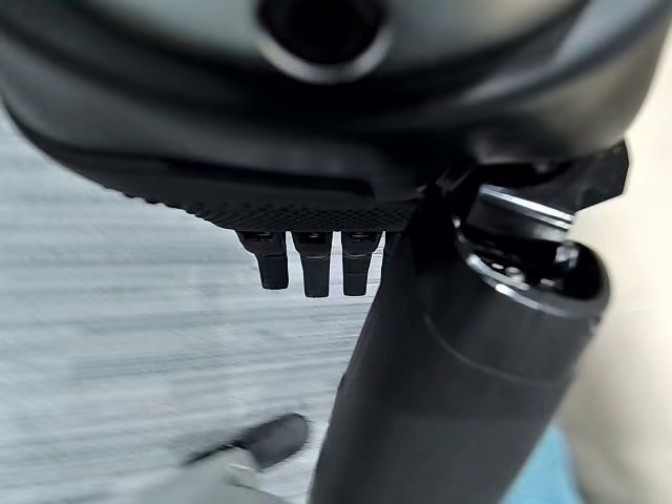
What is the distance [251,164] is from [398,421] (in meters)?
0.072

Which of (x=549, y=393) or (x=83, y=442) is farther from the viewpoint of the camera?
(x=83, y=442)

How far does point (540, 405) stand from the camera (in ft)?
0.250

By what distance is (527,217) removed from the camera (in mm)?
64

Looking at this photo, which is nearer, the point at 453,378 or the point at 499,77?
the point at 499,77

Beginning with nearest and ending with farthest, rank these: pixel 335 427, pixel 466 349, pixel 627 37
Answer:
pixel 627 37 < pixel 466 349 < pixel 335 427

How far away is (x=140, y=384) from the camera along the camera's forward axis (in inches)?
21.71

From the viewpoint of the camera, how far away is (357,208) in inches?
3.12

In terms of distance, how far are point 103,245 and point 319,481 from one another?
61.5 centimetres

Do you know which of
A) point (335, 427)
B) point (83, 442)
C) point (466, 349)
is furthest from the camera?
point (83, 442)

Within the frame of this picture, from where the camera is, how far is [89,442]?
0.532 meters

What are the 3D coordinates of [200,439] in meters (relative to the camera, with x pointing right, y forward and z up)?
(-0.270, 0.568, -0.312)

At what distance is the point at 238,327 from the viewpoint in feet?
1.953

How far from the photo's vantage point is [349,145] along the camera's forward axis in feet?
0.190

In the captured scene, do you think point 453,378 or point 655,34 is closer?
point 655,34

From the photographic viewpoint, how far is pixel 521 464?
86mm

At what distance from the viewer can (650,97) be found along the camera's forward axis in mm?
400

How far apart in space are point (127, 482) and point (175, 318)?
0.288m

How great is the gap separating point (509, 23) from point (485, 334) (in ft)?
0.170

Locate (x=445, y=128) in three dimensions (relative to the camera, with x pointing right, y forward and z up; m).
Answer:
(0.016, 0.054, 0.023)

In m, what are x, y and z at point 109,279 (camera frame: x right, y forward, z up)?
(-0.414, 0.546, -0.026)

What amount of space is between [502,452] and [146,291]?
2.035 feet
